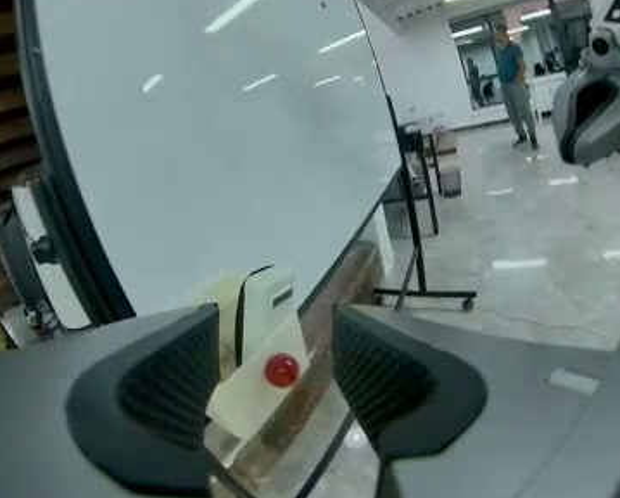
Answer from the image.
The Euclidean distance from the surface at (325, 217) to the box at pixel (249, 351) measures 36.1 centimetres.
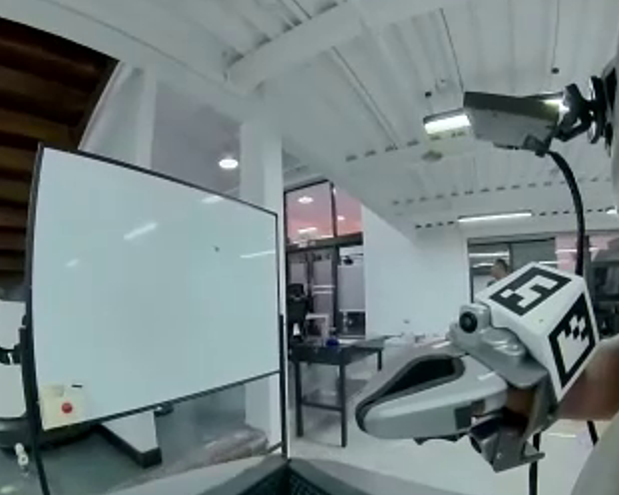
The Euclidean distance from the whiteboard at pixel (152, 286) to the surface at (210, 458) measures 114.9 centimetres.
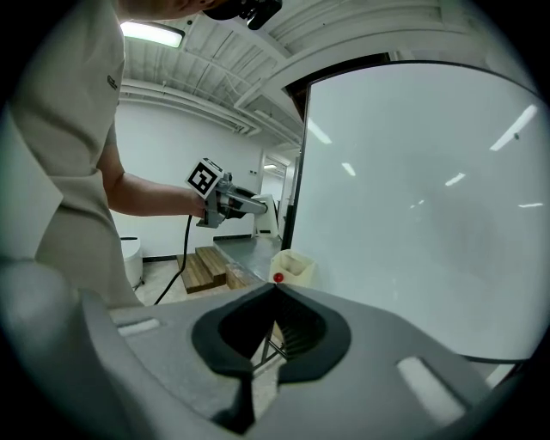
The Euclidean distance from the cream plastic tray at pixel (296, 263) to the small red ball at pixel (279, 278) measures 7.3 centimetres.
